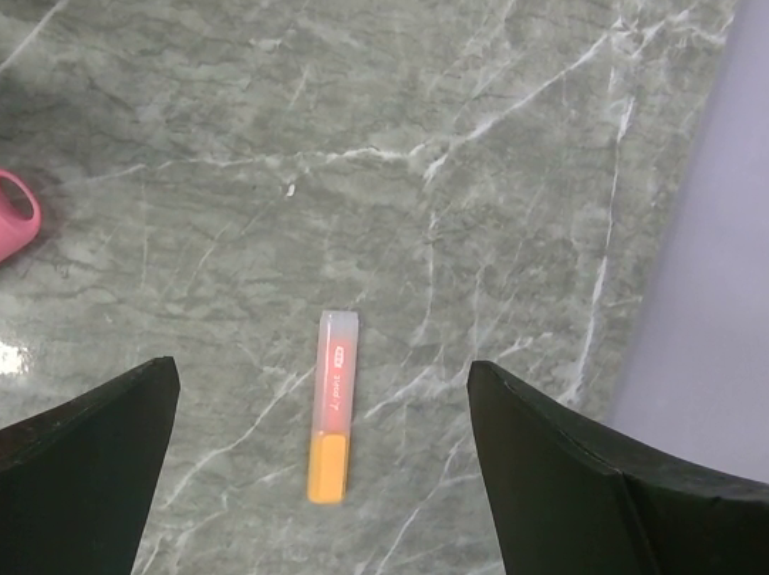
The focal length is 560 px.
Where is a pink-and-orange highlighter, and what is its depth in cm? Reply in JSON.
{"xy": [339, 327], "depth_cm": 33.1}
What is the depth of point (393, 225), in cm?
34.6
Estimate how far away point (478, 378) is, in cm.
14.0
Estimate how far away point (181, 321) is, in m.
0.321
